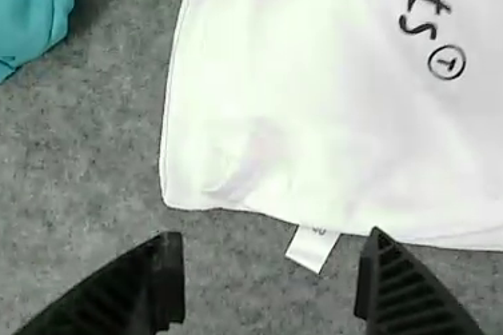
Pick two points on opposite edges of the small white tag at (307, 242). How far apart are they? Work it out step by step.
Physical size ≈ 1.6 cm
Edges: (294, 235), (329, 254)
Apparent size = √((329 − 294)² + (254 − 235)²) = 40 px
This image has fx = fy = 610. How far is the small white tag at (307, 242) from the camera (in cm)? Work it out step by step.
Depth = focal length × physical size / apparent size = 610 × 1.6 / 40 = 24.4 cm
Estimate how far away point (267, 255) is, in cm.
23.5
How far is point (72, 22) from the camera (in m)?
0.21
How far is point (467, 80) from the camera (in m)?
0.21
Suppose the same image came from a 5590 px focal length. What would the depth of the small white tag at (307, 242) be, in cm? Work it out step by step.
Depth = focal length × physical size / apparent size = 5590 × 1.6 / 40 = 223.6 cm
